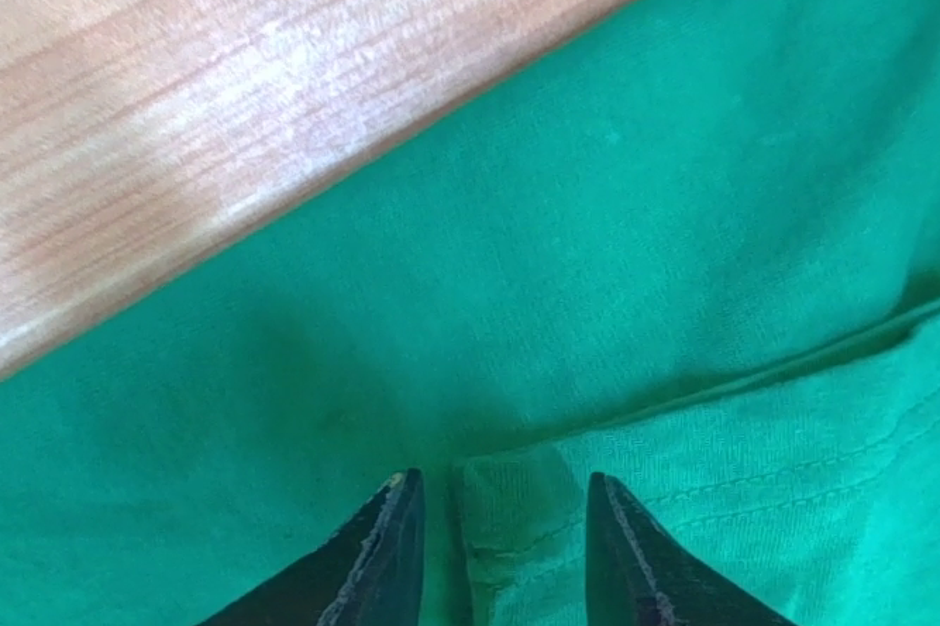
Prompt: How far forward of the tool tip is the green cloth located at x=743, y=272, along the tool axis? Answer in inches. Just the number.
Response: 1.6

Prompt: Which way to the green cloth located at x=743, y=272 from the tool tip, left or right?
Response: right

